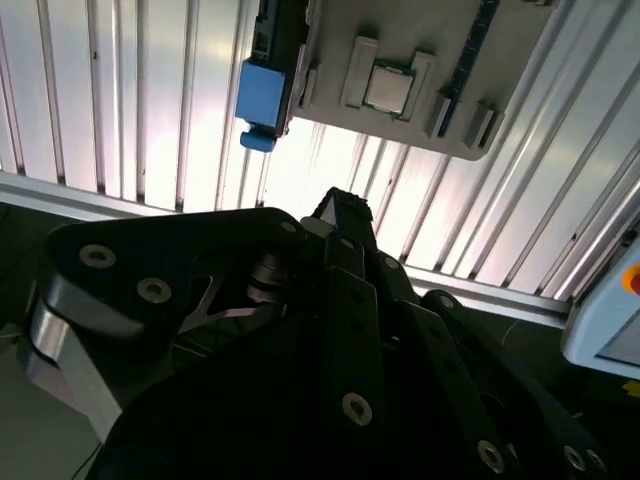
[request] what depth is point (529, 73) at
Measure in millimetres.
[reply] I'd estimate 324 mm.
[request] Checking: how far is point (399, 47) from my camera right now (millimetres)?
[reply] The camera is 311 mm from point (399, 47).
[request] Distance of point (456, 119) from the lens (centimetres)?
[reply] Maybe 33.6 cm.
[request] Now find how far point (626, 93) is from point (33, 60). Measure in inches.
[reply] Approximately 19.9 in.
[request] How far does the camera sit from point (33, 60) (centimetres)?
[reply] I'd estimate 34.0 cm.
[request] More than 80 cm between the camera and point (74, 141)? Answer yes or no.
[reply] No
